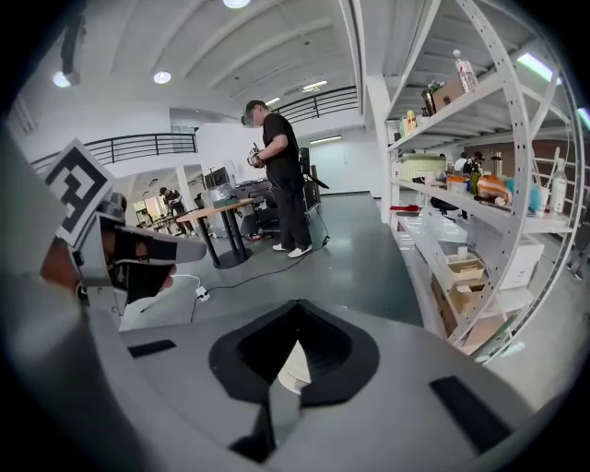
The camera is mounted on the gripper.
- Looking at this photo, what's the depth of pixel column 324, row 169, in metres? Use a full sentence.
- From the look of it, pixel column 324, row 169 is 4.93 m from the camera.
- Is it the case that pixel column 209, row 134 is closer to the camera than pixel column 401, row 290? True or false?
- false
- Pixel column 354, row 149: less than 1.9 m from camera? True or false?
- false
